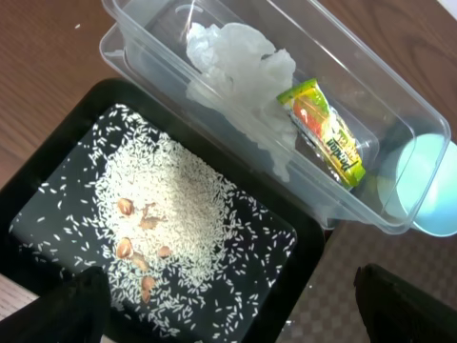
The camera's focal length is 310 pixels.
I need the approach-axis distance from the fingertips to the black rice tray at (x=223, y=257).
18.0 centimetres forward.
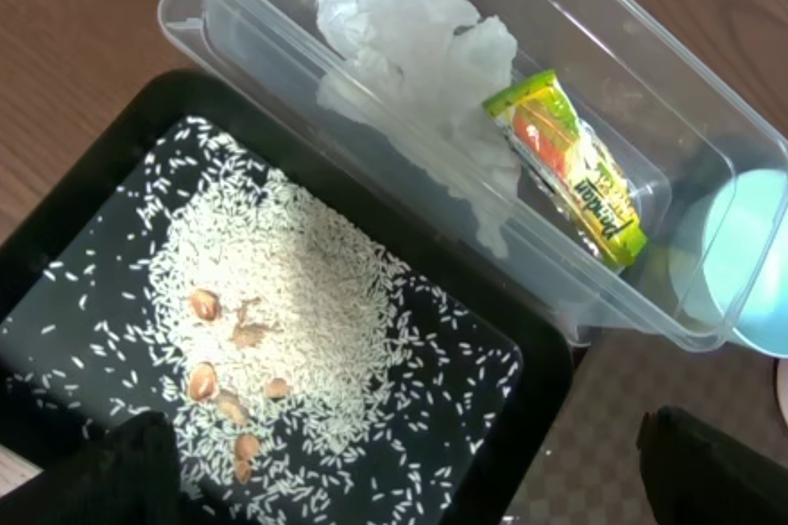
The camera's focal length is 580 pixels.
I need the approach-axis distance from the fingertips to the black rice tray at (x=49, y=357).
15.7 centimetres forward.
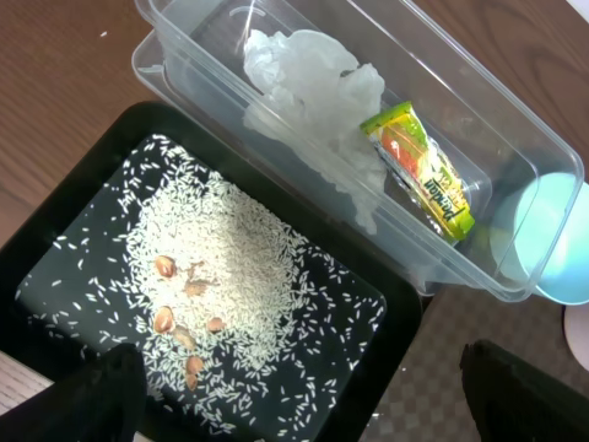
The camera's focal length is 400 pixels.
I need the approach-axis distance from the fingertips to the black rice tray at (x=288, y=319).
18.5 centimetres forward.
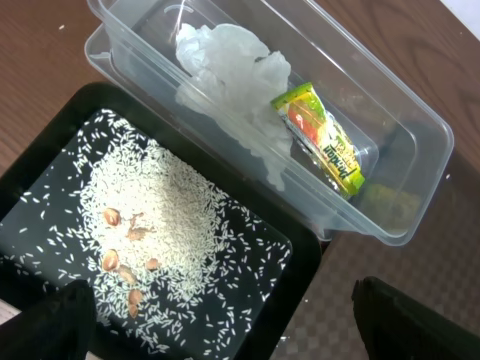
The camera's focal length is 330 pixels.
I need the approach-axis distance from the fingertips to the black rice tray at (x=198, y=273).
17.5 centimetres forward.
